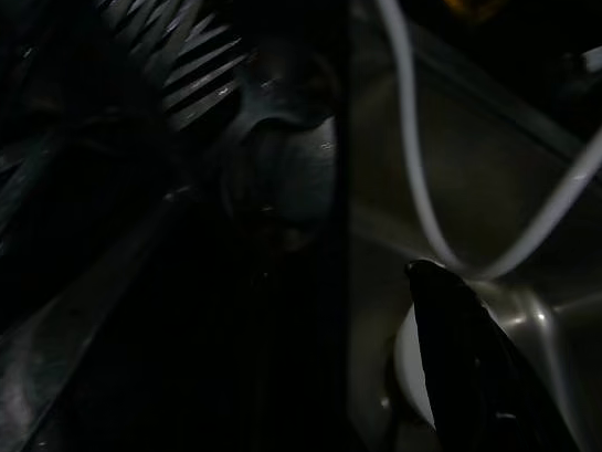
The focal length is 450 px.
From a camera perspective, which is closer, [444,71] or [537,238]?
[537,238]

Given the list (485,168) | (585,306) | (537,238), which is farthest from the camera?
(585,306)

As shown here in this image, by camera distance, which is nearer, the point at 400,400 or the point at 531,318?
the point at 400,400

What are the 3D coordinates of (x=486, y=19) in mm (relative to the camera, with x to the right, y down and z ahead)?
(148, -165, 354)

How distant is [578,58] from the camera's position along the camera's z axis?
384 mm

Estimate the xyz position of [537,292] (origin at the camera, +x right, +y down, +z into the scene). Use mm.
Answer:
(306, 86, 579)

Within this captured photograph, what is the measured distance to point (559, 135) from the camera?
397mm

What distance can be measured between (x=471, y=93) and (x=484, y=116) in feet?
0.086

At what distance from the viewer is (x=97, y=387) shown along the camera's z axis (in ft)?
0.268

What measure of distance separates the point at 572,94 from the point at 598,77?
2.3 cm

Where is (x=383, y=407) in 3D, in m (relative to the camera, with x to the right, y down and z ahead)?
(0.082, 0.179, 0.446)

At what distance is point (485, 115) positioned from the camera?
0.369 m

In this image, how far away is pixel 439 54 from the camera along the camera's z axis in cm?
33.4

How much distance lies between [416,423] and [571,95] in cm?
33.9

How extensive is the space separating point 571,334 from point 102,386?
618 millimetres

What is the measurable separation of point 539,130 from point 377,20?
0.622ft

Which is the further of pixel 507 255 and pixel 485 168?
pixel 485 168

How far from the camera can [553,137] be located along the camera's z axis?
1.296 ft

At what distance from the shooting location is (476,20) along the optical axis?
13.76 inches

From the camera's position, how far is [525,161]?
405 millimetres

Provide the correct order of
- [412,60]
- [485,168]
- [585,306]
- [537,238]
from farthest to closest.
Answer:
[585,306] → [485,168] → [412,60] → [537,238]

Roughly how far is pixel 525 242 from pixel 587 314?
38.7 cm

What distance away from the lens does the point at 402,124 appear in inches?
12.93
